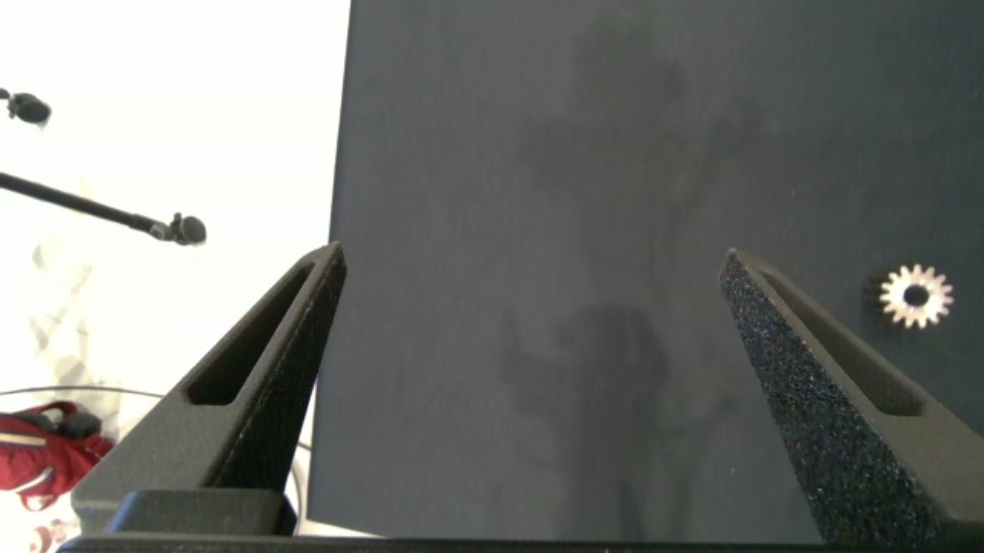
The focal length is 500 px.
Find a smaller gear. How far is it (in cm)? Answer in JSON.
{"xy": [917, 298], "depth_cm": 33.9}
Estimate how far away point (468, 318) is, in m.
0.427
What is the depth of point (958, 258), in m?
0.348
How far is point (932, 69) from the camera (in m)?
0.356
